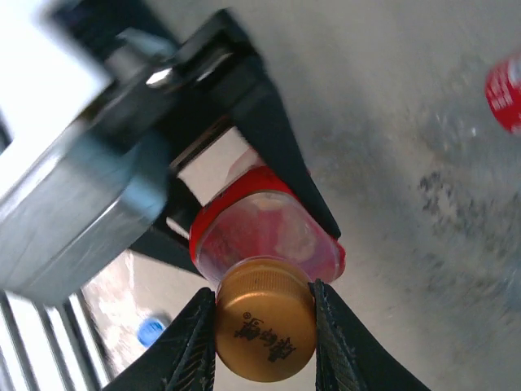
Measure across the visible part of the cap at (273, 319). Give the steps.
Physical span ≈ 2.5 cm
Edge pixels: (216, 319), (314, 319)
Span in pixels = 314 - 216 = 98 px
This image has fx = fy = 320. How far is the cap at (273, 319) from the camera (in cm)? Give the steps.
Depth = focal length · physical span / span in pixels = 320 · 2.5 / 98 = 8.2 cm
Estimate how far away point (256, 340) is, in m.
0.063
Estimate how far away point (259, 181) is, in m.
0.125
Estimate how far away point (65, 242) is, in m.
0.063
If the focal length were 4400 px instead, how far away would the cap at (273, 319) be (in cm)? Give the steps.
Depth = focal length · physical span / span in pixels = 4400 · 2.5 / 98 = 112.2 cm
